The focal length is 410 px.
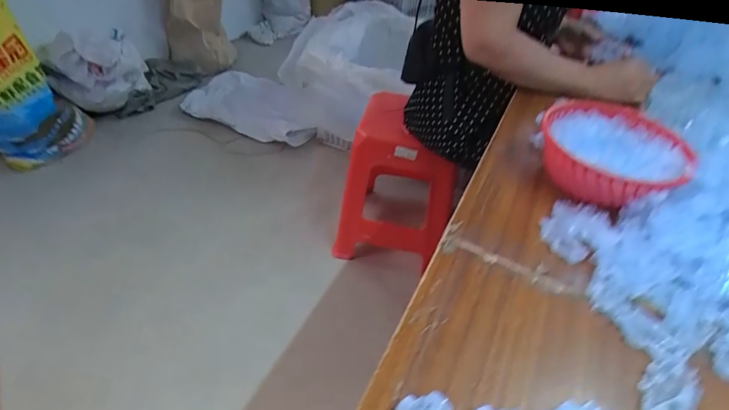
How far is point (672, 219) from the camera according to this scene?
49.8 centimetres

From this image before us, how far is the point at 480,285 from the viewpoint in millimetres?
466

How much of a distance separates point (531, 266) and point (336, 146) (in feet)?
3.84

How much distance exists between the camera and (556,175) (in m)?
0.56

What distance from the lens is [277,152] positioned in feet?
5.35

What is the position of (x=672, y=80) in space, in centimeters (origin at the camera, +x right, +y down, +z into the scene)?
(64.0, -25.9, 84.3)

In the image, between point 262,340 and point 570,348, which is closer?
point 570,348

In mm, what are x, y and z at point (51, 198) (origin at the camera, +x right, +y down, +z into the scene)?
(-1135, -22, 1467)

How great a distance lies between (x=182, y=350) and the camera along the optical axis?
1.19 meters

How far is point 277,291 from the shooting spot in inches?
50.08

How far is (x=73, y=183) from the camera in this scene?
58.86 inches

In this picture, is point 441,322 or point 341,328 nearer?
point 441,322

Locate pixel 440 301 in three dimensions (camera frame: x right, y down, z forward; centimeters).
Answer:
(8.4, 10.6, 44.7)

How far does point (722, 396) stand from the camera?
38.2 centimetres

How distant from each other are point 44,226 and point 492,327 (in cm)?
163.7

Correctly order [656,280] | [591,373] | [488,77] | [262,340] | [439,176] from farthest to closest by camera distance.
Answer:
[262,340] → [439,176] → [488,77] → [656,280] → [591,373]

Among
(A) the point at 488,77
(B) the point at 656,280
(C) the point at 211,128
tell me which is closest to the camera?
(B) the point at 656,280

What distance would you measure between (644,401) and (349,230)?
92.5 cm

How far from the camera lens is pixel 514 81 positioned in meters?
0.85

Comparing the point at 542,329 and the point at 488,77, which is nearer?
the point at 542,329

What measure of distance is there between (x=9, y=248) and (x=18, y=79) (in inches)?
22.66

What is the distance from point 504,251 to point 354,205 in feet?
2.36

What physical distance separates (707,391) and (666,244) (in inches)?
6.46
